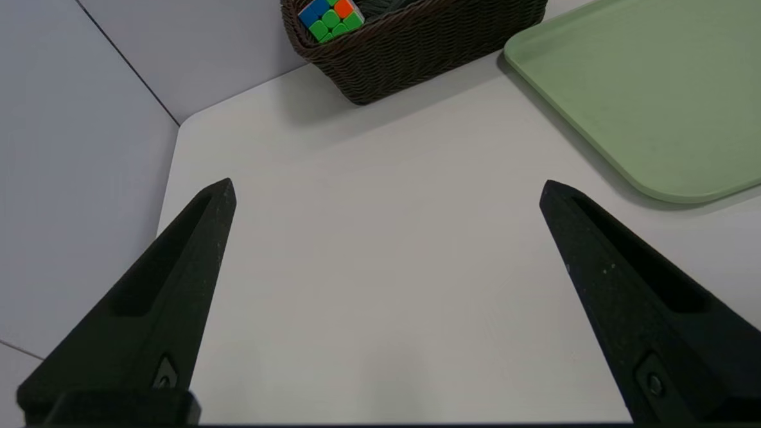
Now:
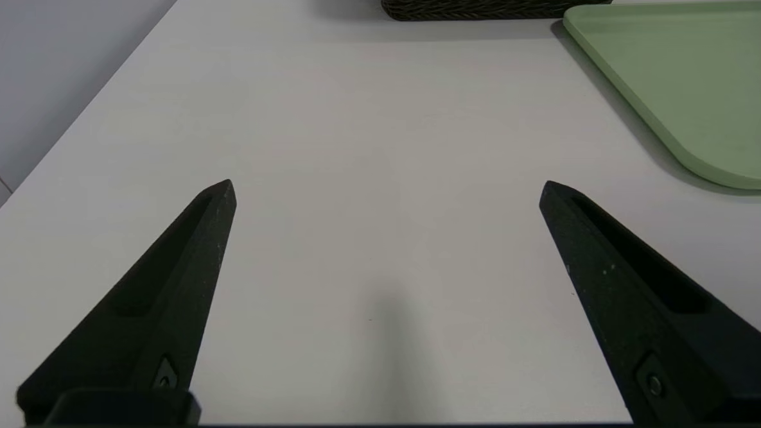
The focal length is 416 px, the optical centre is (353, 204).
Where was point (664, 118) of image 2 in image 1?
[612, 139]
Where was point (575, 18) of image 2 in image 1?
[512, 49]
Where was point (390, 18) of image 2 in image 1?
[355, 105]
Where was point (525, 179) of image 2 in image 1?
[506, 247]
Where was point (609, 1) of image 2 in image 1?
[540, 19]
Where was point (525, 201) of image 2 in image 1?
[510, 270]
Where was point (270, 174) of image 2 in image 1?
[304, 309]
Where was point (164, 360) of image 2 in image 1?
on the gripper
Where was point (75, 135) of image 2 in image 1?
hidden
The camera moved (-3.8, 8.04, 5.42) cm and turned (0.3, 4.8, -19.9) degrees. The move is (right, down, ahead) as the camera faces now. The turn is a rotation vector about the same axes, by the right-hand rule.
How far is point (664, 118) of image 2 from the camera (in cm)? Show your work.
Match in image 1: (612, 139)
Lens distortion: small
With the camera's turn undone = (612, 139) rotated by (-0.3, -4.8, 19.9) degrees = (572, 226)
Shift in y = 226 − 118 = 108 px
Pixels from centre = 226 − 204 = 22 px
Depth = (focal length × move down − pixels from centre × move ahead) ÷ shift = (416 × 8.04 − 22 × 5.42) ÷ 108 = (3344.64 − 119.24) ÷ 108 = 3225.4 ÷ 108 = 29.9 cm
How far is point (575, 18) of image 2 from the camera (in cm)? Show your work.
Match in image 1: (512, 49)
Lens distortion: small
With the camera's turn undone = (512, 49) rotated by (-0.3, -4.8, 19.9) degrees = (515, 112)
Shift in y = 112 − 18 = 94 px
Pixels from centre = 112 − 204 = -92 px
Depth = (focal length × move down − pixels from centre × move ahead) ÷ shift = (416 × 8.04 − (-92) × 5.42) ÷ 94 = (3344.64 − (-498.64)) ÷ 94 = 3843.28 ÷ 94 = 40.9 cm
